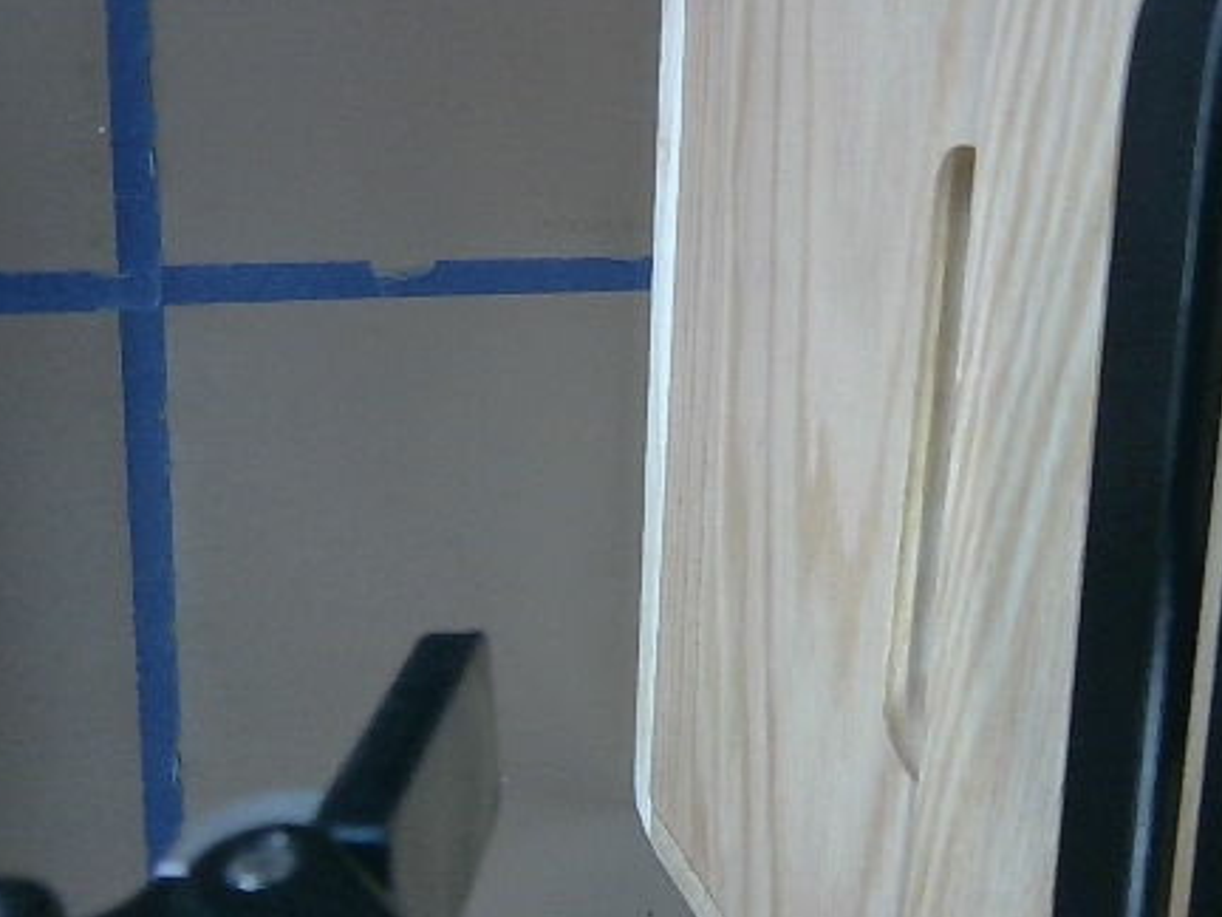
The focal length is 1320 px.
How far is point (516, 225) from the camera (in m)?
0.36
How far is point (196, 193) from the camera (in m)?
0.32
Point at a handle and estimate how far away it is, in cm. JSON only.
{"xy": [1166, 519], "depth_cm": 13.8}
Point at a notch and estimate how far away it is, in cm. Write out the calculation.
Pixel: (934, 465)
Endpoints: (900, 755), (960, 150)
Apparent size = √((960 - 900)² + (755 - 150)²) = 608 px
Actual size ≈ 12.1 cm
Depth = focal length · actual size / apparent size = 1320 · 12.1 / 608 = 26.3 cm
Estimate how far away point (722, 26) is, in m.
0.33
